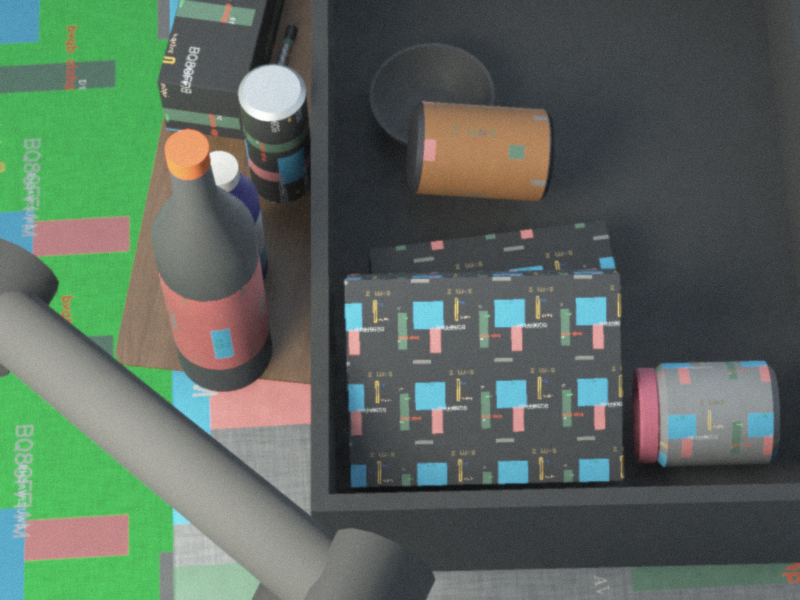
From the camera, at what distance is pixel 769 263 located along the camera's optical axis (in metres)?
1.846

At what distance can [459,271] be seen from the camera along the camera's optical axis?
1.805 meters

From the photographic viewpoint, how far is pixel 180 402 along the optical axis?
1.803 metres

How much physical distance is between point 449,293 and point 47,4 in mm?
1317

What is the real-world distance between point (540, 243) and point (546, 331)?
13.9 centimetres

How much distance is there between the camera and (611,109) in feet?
6.302

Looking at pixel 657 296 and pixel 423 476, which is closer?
pixel 423 476

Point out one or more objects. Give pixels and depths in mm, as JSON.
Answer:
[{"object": "bowl", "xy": [426, 83], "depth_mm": 1930}, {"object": "box", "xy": [484, 377], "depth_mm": 1699}]

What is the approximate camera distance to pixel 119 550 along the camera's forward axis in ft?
8.221

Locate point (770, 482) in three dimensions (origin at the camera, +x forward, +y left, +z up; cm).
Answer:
(175.3, -28.6, -14.1)

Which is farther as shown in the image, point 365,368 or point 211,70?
point 211,70

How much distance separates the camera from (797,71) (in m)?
1.807

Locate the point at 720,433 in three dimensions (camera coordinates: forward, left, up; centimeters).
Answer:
(170.1, -24.0, -10.0)

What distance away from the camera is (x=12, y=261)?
5.191 feet

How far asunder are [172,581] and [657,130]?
0.868 metres

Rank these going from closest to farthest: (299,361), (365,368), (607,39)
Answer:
1. (365,368)
2. (299,361)
3. (607,39)

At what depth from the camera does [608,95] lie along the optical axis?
1.928 metres

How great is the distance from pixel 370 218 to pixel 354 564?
55.3cm
